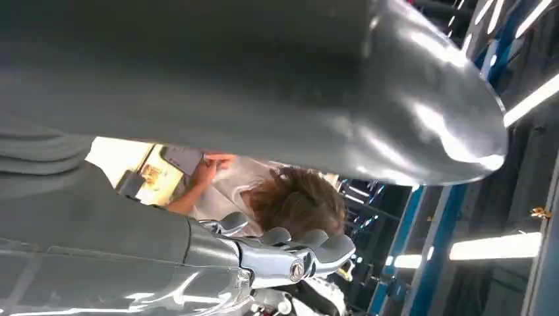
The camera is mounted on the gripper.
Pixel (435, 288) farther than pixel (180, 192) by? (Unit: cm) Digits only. 242.0
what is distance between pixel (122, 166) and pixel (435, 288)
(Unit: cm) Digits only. 363.5
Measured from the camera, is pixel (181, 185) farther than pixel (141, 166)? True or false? true
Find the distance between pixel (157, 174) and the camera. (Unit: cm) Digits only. 64.0
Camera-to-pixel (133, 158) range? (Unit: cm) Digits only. 55.7
